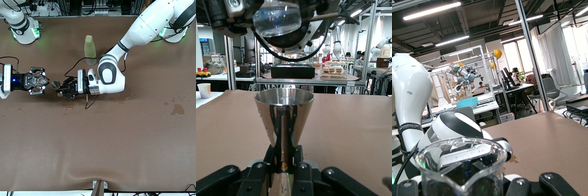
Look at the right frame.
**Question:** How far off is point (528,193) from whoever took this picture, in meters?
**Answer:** around 0.101 m

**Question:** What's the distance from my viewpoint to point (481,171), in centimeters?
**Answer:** around 10.9 cm

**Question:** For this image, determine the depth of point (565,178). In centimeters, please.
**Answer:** around 63.2 cm

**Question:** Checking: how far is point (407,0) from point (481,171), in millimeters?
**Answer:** around 1669 mm

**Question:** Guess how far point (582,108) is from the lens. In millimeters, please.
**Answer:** around 1224 mm

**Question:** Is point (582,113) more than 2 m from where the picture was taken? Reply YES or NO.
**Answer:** NO

